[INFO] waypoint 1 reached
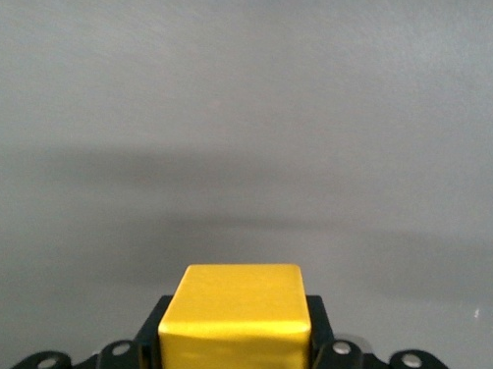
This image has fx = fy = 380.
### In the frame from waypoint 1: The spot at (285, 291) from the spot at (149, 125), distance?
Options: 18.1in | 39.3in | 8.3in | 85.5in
8.3in

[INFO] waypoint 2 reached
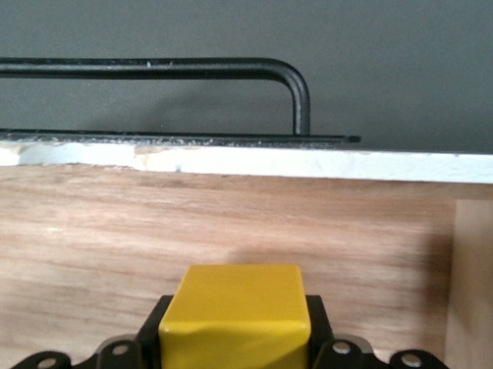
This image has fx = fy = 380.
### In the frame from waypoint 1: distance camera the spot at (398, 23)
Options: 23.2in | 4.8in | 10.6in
10.6in

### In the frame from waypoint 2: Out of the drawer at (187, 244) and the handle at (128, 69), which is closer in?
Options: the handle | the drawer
the handle

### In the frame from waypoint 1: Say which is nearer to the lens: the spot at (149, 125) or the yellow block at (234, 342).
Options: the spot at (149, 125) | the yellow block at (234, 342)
the yellow block at (234, 342)

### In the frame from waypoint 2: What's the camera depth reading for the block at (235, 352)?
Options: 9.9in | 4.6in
4.6in

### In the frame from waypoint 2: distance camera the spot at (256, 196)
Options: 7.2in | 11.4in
7.2in

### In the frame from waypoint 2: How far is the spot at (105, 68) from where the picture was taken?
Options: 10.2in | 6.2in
6.2in

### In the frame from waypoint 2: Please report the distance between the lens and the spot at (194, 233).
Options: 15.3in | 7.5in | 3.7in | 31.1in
7.5in

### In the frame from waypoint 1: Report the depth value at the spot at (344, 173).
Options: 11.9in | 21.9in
11.9in

